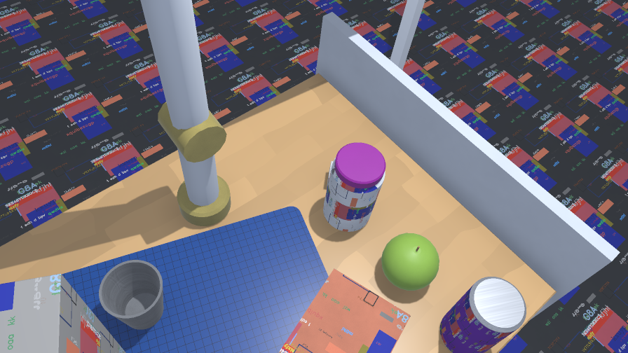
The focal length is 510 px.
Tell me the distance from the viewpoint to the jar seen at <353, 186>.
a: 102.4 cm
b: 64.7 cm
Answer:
b
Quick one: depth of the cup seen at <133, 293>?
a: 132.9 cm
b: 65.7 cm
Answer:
b
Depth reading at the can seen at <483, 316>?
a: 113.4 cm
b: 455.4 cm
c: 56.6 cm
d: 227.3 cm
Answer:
c
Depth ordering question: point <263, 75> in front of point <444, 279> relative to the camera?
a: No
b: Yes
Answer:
a
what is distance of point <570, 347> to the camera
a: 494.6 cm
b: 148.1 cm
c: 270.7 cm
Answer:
b
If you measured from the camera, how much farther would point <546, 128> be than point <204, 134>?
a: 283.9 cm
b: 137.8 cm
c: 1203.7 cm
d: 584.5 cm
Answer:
b
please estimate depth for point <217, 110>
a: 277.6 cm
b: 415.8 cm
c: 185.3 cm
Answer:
c
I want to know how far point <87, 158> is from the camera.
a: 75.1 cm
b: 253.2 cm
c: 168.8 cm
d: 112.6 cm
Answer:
c
